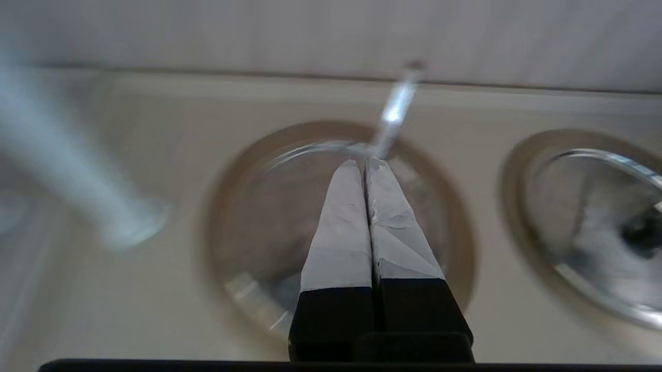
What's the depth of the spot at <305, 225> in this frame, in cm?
About 38 cm from the camera.
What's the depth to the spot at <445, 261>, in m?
Its depth is about 0.36 m.
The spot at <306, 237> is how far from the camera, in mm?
Somewhere near 371 mm.
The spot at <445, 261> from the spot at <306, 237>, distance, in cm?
Straight line: 15 cm.
